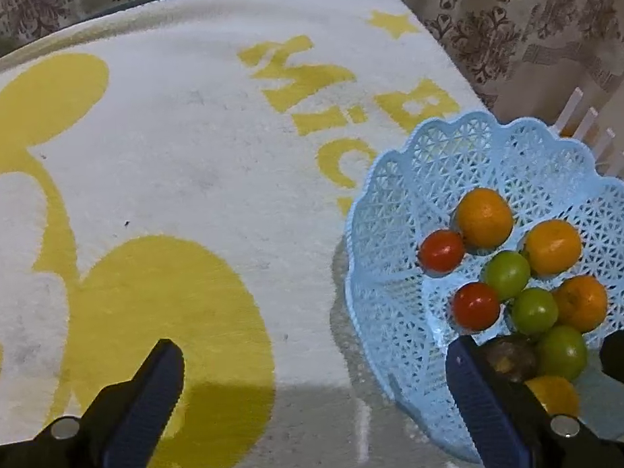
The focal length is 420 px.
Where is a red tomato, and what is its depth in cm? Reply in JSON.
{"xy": [440, 254], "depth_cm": 23.5}
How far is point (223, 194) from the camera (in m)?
0.275
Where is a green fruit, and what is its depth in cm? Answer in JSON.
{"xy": [507, 272], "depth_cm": 22.5}
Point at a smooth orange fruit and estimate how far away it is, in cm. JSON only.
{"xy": [485, 218], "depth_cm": 23.3}
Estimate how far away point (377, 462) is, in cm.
19.8
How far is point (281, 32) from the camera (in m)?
0.342
